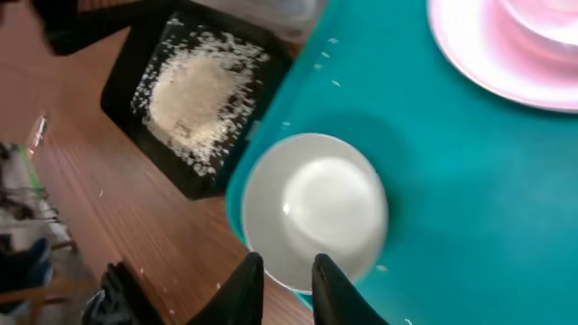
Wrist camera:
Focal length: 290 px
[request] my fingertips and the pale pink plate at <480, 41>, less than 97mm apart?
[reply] no
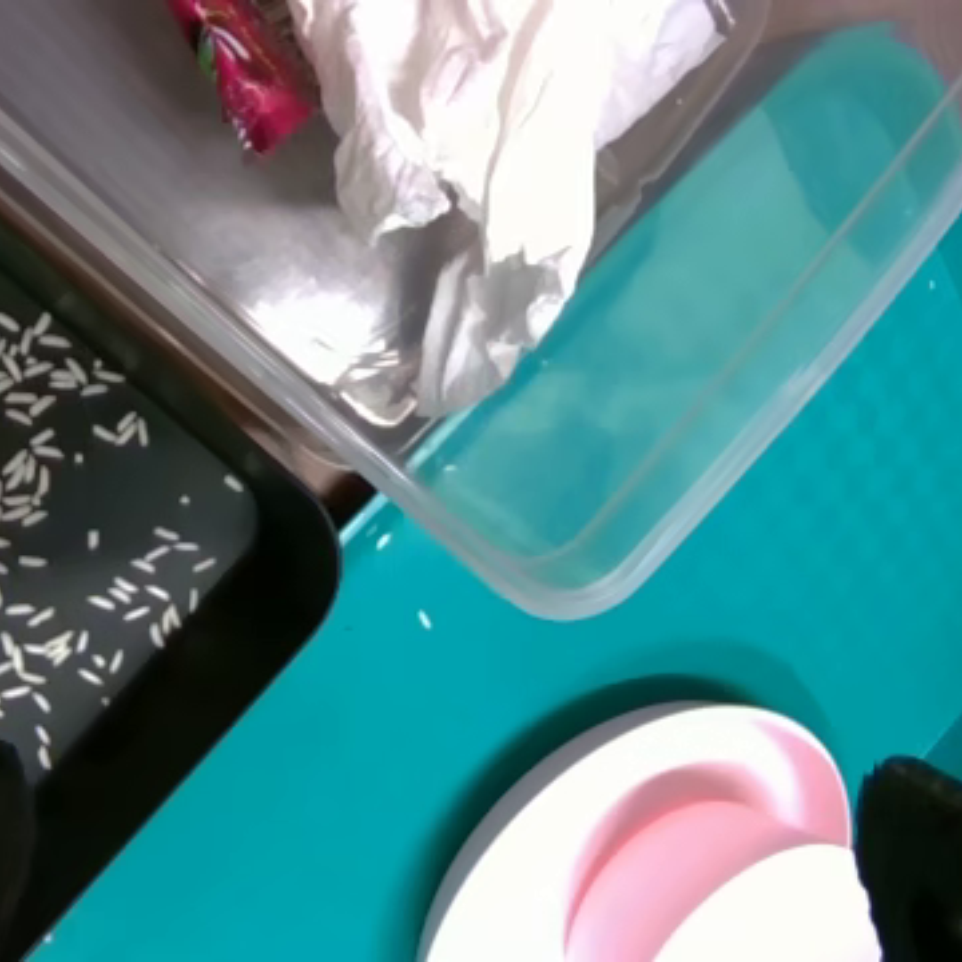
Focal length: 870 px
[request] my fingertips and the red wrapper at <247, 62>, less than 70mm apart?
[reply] no
